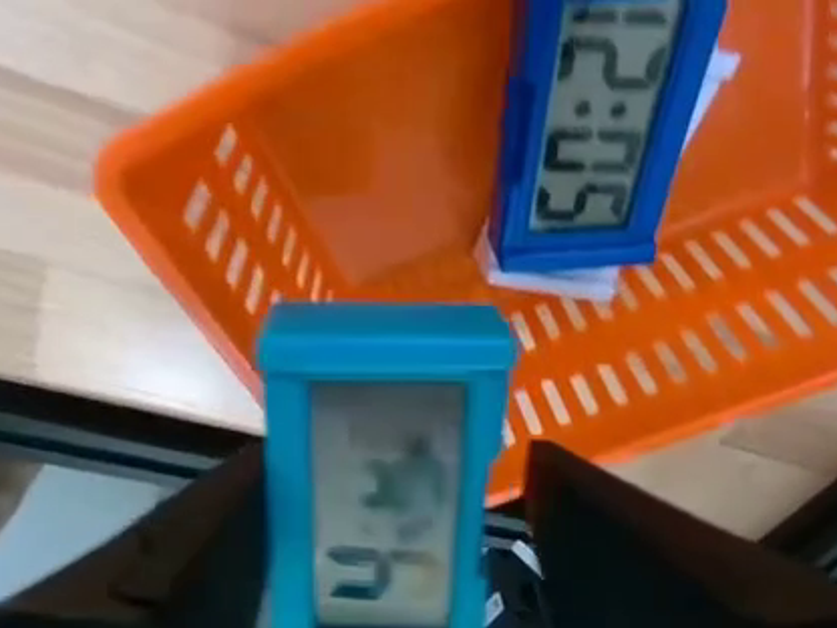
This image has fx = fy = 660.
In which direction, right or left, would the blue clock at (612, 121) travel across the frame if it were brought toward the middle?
Left
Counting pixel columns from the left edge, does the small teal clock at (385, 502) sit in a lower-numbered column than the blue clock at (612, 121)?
Yes
